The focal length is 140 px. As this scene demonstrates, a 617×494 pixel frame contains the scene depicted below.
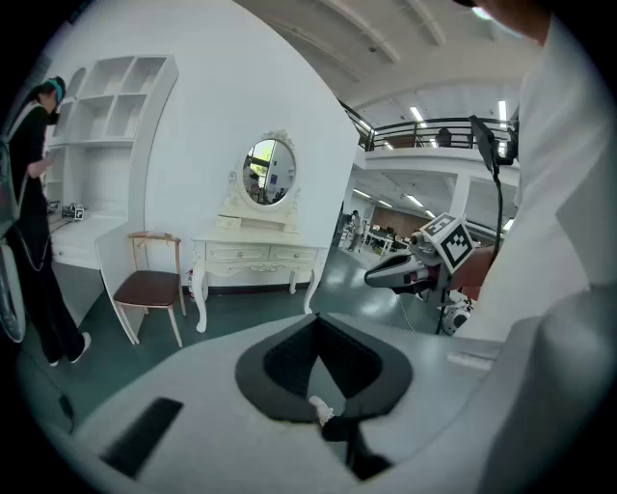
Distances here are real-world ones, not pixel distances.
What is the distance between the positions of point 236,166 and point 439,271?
131.8 cm

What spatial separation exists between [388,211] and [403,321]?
5660 millimetres

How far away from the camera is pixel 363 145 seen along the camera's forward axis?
3.636 m

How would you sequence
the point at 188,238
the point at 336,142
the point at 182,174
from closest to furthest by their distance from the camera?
the point at 182,174 → the point at 188,238 → the point at 336,142

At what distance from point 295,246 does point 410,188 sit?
487.8cm

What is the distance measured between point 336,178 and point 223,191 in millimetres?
1171

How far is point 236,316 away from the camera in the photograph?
45.29 inches

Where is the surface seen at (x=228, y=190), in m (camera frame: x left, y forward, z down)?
(0.676, 1.046, -0.455)

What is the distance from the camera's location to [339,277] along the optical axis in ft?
8.840

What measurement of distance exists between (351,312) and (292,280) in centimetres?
87.0

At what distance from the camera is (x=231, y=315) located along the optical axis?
3.778 ft

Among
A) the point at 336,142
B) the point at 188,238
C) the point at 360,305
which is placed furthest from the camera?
the point at 360,305

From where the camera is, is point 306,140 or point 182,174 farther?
point 306,140

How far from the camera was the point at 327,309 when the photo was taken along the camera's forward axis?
170.3 cm

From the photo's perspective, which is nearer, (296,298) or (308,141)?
(308,141)

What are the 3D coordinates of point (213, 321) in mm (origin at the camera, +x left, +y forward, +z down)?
(820, 1007, 633)

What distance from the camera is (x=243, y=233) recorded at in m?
0.982

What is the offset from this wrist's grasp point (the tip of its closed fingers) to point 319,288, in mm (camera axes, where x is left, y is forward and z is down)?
(-117, 2036, 575)

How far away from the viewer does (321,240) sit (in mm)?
1756

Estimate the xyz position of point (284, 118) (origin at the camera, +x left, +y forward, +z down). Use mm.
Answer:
(227, 1002, -1105)

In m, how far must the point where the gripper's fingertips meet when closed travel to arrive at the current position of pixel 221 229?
1.066

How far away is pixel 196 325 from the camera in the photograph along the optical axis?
89.8cm

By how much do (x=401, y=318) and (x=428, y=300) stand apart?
6.893ft

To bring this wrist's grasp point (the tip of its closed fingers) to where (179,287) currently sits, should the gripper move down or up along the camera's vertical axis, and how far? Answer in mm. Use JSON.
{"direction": "down", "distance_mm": 255}

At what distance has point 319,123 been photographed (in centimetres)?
116.6

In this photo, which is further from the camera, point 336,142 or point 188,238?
point 336,142

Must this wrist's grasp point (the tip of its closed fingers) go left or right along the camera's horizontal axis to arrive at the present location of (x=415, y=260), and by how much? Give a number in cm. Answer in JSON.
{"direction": "right", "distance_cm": 16.2}
